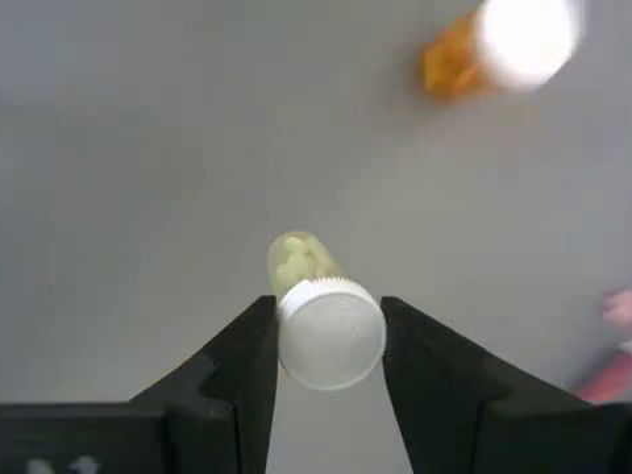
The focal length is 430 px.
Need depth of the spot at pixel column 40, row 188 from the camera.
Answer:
21.7 cm
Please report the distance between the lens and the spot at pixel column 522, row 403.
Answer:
5.8 cm
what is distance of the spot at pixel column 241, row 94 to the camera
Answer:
23.3 cm
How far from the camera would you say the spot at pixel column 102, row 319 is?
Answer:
23.3 cm
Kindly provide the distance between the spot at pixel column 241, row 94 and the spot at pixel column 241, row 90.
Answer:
0.2 cm
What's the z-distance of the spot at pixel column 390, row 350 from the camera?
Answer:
9.5 cm
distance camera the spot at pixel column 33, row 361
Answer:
22.8 cm
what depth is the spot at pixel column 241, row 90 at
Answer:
23.2 cm
